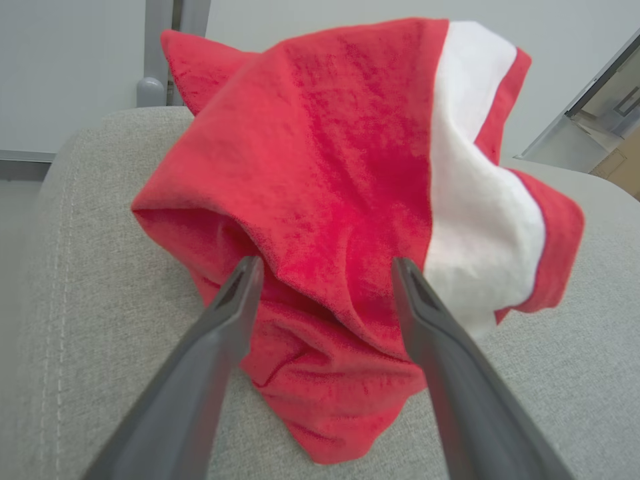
Query: For this image, determine the depth of the point at (x=503, y=235).
1: 4 centimeters 2: 6 centimeters 3: 12 centimeters 4: 21 centimeters
Result: 3
Query: What's the range from the camera to the point at (x=200, y=345)?
1: 4 centimeters 2: 7 centimeters 3: 3 centimeters
Result: 2
Query: From the camera's viewpoint, is the point at (x=397, y=70) closer in than the point at (x=218, y=57)?
1: No 2: Yes
Result: 2
Query: Along the viewing direction, how far away is the point at (x=151, y=48)?
1: 47 centimeters 2: 69 centimeters 3: 100 centimeters
Result: 1
Query: Estimate the distance from the camera to the point at (x=97, y=149).
1: 68 centimeters 2: 116 centimeters 3: 24 centimeters 4: 40 centimeters
Result: 3
Query: Please tell me the depth of the point at (x=39, y=223) as seen from the camera.
1: 12 centimeters 2: 21 centimeters 3: 36 centimeters
Result: 2
